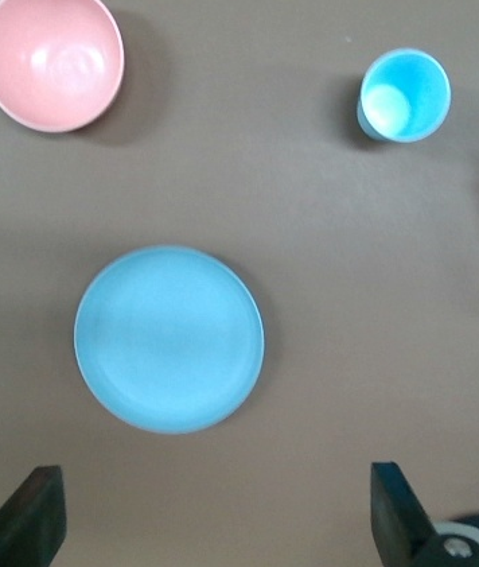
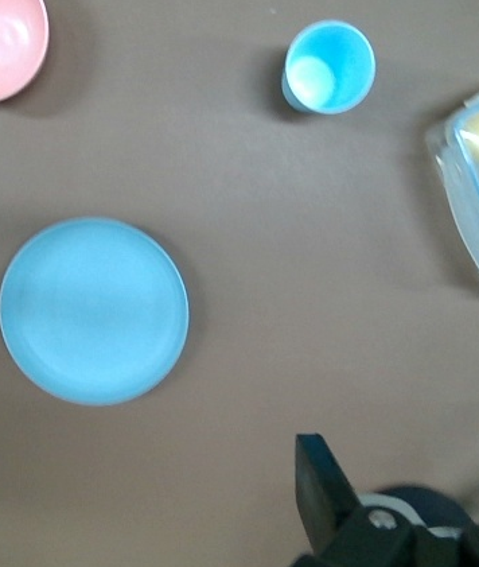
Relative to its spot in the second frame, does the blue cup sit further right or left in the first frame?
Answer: right
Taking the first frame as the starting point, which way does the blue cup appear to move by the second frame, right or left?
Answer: left
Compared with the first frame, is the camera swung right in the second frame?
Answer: yes
